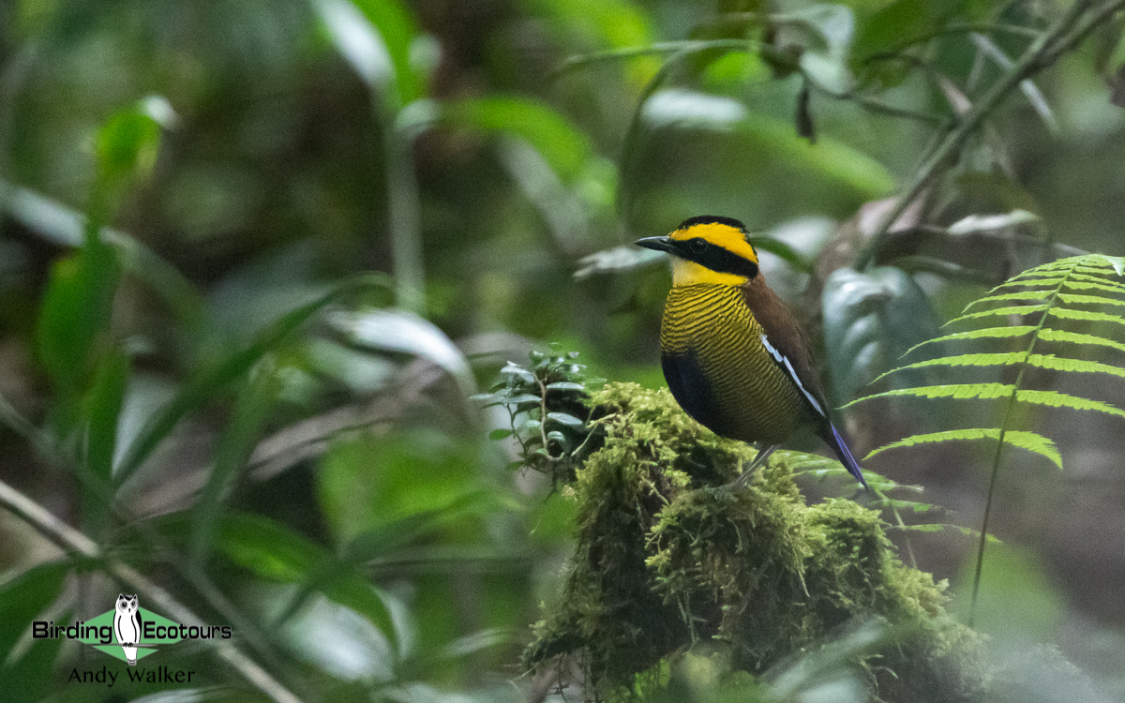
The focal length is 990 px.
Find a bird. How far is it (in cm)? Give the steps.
Position in the image: (737, 343)
Endpoints: (679, 226), (865, 487)
Size in pixels = √((865 - 679)² + (487 - 226)²) = 320 px
True size ≈ 17.5 cm
Depth = focal length × true size / size in pixels = 990 × 17.5 / 320 = 54.1 cm
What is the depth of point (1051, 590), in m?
0.59
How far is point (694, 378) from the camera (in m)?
0.54
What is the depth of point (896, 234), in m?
0.78
